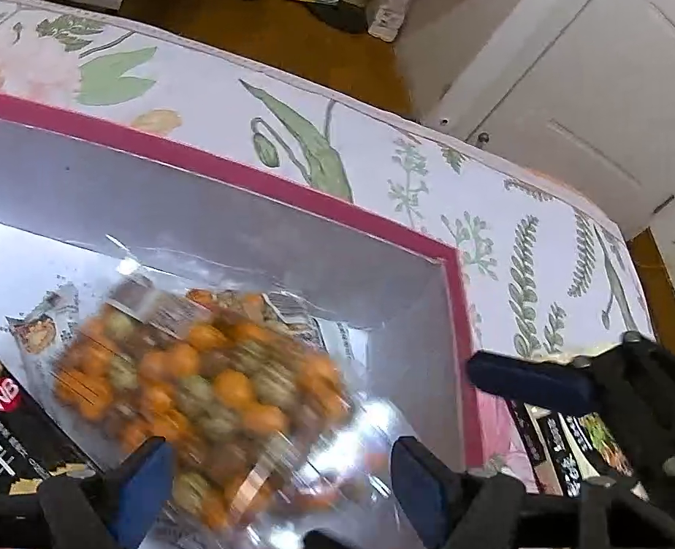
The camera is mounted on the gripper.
I'd like the distance from the camera to the pink box at (x=208, y=197).
Answer: 0.30 metres
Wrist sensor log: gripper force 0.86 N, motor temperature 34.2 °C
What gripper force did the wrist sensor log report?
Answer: The reported gripper force was 0.86 N.
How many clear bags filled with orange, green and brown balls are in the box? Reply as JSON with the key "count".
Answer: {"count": 1}
When you look at this photo, can you tell me which of the two, the spot at (x=445, y=48) or the spot at (x=332, y=278), is positioned farther away from the camera that took it?
Answer: the spot at (x=445, y=48)
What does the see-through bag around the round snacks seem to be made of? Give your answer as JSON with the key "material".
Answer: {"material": "plastic"}
Depth-wise, the spot at (x=448, y=76) or the spot at (x=669, y=208): which comes first?
Answer: the spot at (x=448, y=76)
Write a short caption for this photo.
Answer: Bag of colorful snack balls in a box
